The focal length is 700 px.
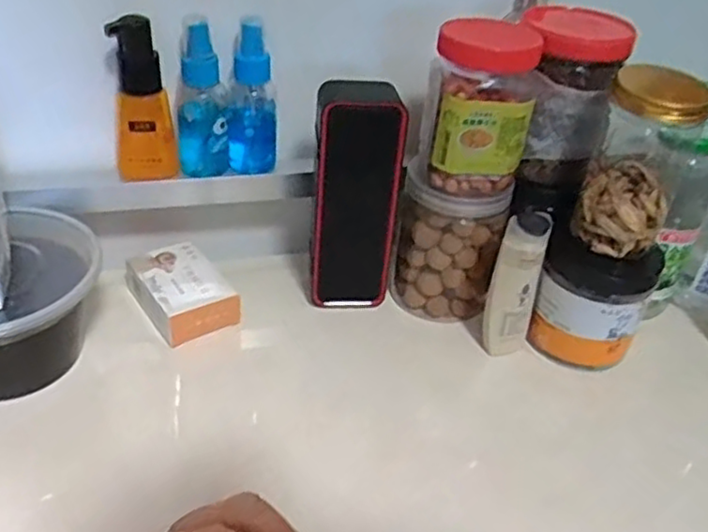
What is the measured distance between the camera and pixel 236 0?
1.669 ft

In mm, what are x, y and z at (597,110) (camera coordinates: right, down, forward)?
(173, -110, 498)

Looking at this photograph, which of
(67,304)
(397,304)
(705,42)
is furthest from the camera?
(705,42)

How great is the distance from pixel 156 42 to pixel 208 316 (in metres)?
0.205

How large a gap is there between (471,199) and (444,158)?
0.132 feet

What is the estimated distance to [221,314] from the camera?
53.6 centimetres

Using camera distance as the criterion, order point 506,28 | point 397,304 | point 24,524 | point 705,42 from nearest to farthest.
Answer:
point 24,524 → point 506,28 → point 397,304 → point 705,42

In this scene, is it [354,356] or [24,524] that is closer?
[24,524]

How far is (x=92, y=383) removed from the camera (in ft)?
1.638

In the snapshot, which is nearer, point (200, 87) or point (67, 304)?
point (67, 304)

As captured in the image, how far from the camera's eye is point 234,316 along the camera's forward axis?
1.778 feet

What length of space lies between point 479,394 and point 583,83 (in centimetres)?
23.6

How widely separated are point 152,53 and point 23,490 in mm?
303

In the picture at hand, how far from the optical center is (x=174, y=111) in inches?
20.75

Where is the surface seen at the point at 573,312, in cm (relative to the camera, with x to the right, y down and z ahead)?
(16.2, 3.5, 51.7)

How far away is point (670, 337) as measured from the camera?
57.4 centimetres

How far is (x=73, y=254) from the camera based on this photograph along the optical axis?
1.644 feet

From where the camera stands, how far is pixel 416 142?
0.543m

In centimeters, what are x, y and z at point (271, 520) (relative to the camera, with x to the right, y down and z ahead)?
(-3.0, 9.2, 25.0)

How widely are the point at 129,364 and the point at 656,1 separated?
62.3 centimetres

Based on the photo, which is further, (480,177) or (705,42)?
(705,42)

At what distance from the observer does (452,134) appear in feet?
1.572

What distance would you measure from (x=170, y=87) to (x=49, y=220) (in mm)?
131
